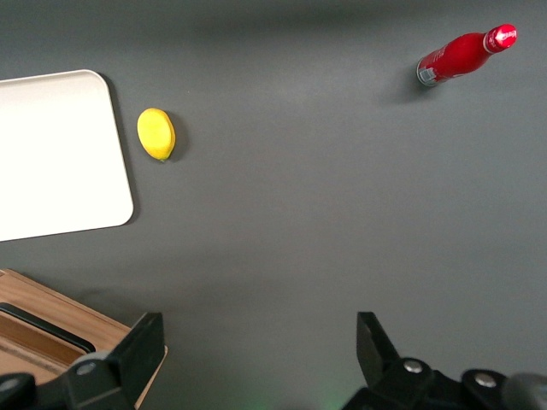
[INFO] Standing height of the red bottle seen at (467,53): 7.3 inches
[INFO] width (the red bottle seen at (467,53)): 1.9 inches
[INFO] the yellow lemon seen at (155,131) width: 2.2 inches
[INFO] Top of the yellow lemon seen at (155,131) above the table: 1.7 inches
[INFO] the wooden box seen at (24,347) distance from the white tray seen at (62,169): 11.4 inches
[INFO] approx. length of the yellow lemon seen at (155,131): 3.3 inches
